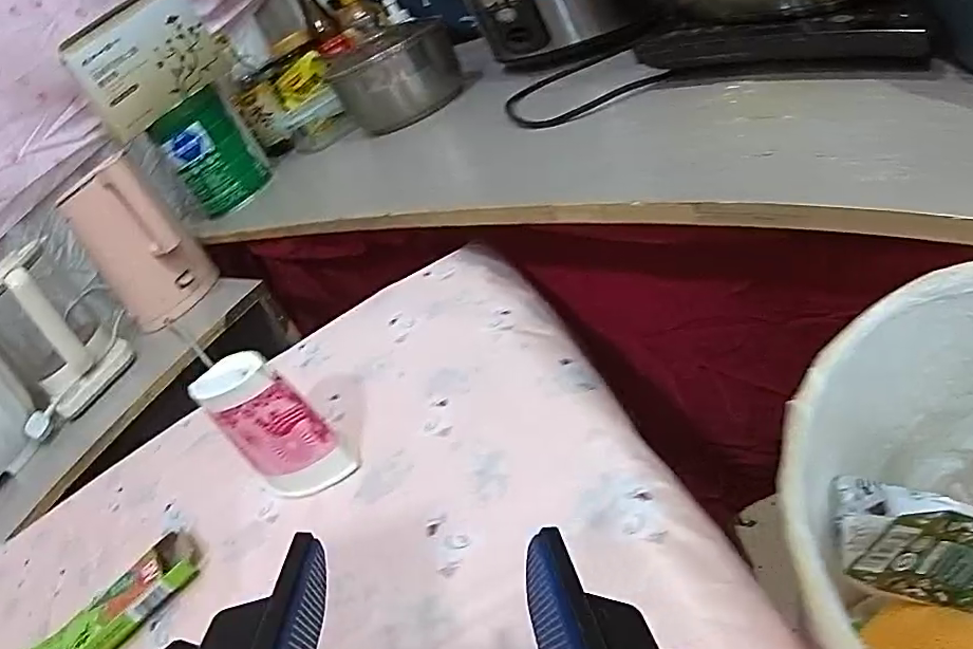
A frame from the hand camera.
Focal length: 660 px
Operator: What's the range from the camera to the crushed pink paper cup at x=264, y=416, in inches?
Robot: Somewhere near 14.1 inches.
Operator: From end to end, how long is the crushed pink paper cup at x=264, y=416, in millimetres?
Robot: Approximately 98 millimetres.
